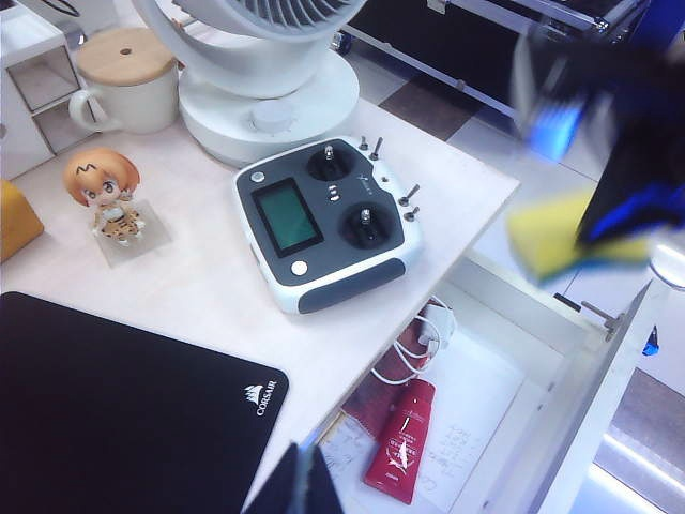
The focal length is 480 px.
Say whether the arm needs to shift left or right to align with the drawer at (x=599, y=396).
Answer:
right
Estimate the camera's range to the drawer.
Answer:
about 43.8 centimeters
Along the gripper's pointing direction, how far is the fingertip plane from the white-and-navy controller?
Answer:
about 33.9 centimeters
